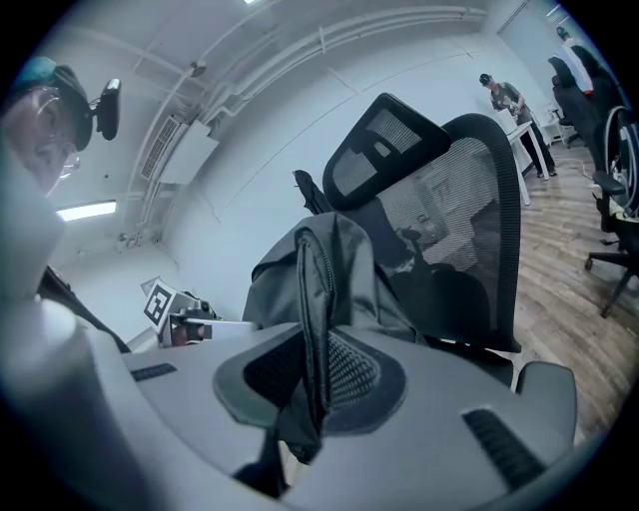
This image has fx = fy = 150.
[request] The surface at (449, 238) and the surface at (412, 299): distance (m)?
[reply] 0.22 m.
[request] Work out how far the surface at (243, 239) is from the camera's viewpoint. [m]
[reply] 2.07 m.
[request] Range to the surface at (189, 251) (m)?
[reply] 2.40 m.
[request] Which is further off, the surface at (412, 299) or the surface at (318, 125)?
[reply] The surface at (318, 125).
